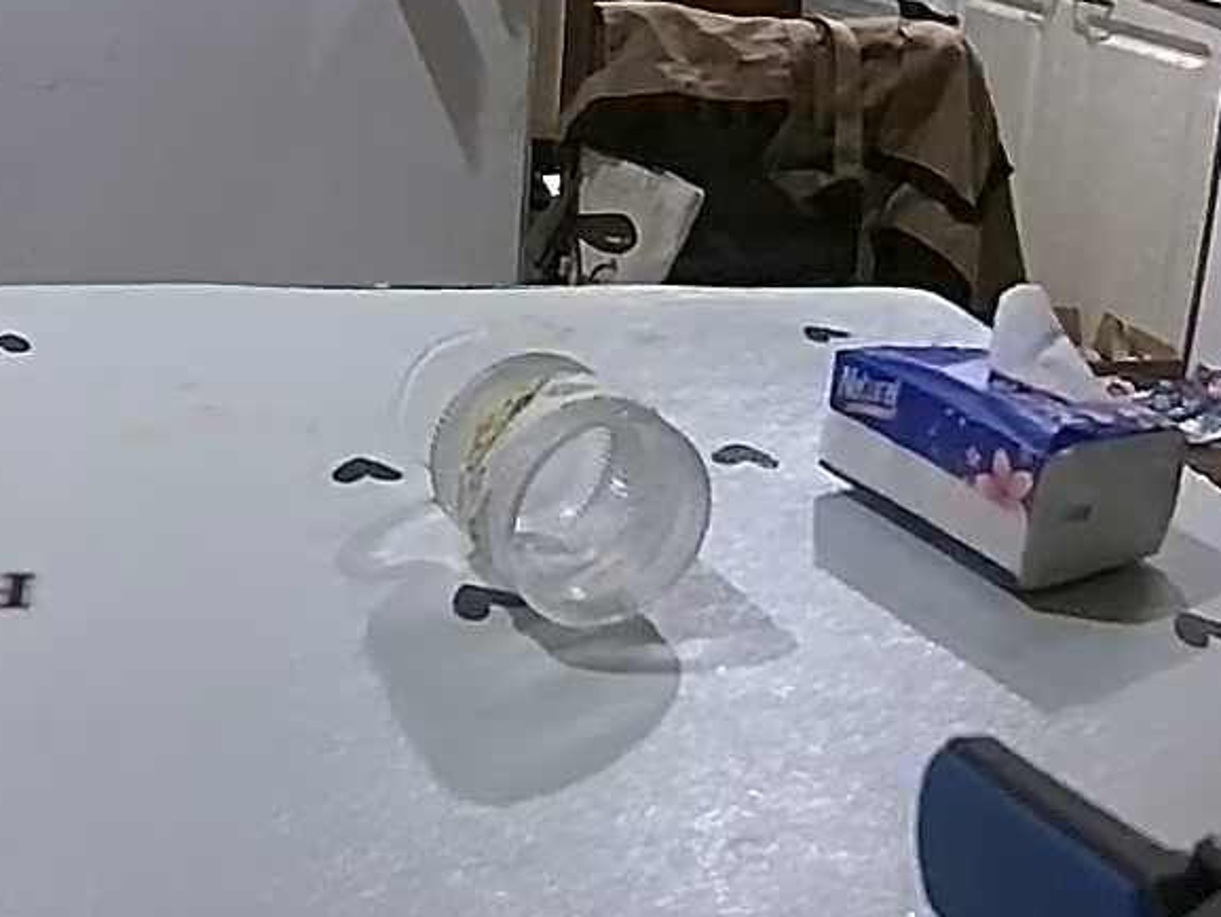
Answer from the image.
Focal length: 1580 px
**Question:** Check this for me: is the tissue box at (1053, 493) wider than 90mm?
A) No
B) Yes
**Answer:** A)

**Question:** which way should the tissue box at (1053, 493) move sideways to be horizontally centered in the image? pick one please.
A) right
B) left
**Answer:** B)

